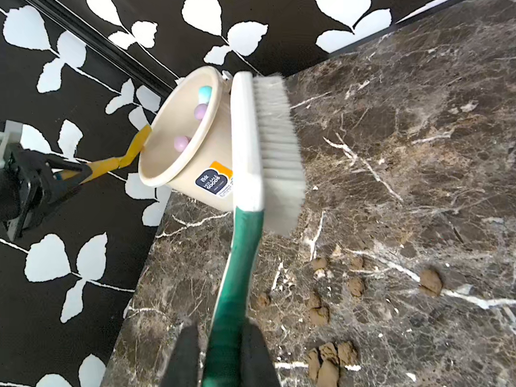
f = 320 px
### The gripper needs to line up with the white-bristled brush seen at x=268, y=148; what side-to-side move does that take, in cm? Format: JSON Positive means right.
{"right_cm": 2.1}

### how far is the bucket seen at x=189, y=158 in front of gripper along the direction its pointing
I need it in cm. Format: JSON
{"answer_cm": 34.2}

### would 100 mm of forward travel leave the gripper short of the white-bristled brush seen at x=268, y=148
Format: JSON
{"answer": false}

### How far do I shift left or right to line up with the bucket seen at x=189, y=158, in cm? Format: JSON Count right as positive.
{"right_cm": -4.3}

